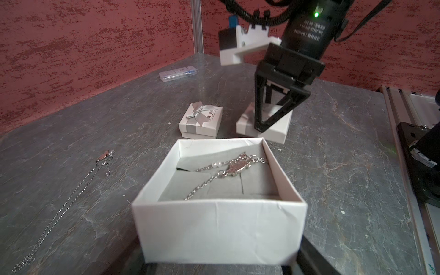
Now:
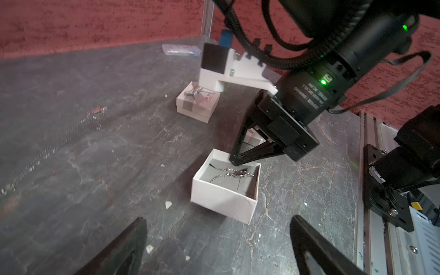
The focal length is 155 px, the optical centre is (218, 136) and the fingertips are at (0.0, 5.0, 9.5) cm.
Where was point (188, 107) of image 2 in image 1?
[192, 131]
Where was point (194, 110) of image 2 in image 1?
[198, 132]
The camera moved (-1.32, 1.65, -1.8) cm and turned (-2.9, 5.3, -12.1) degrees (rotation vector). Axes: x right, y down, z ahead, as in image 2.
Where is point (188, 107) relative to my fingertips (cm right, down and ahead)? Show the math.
Match in image 1: (192, 131)
Lens distortion: small
With the camera's turn undone = (192, 131) rotated by (2.9, -5.3, 12.1) degrees = (179, 116)
Shift in x = 179 - 188 = -9 px, too small to triangulate
Estimated depth ≈ 31.9 cm
Right of the camera ≈ -6.0 cm
Down from the camera ≈ -5.5 cm
Offset = (right, down, depth) - fingertips = (-6.0, -5.5, 31.9) - (0.0, 5.0, 9.5) = (-6.0, -10.5, 22.4) cm
Between the fingers? no
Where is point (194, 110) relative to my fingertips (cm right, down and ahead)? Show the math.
Match in image 1: (198, 132)
Lens distortion: small
With the camera's turn undone = (198, 132) rotated by (2.9, -5.3, 12.1) degrees = (185, 118)
Shift in x = 185 - 194 = -9 px, too small to triangulate
Estimated depth ≈ 32.0 cm
Right of the camera ≈ -4.9 cm
Down from the camera ≈ -5.0 cm
Offset = (right, down, depth) - fingertips = (-4.9, -5.0, 32.0) - (0.0, 5.0, 9.5) = (-4.9, -10.0, 22.5) cm
Between the fingers? no
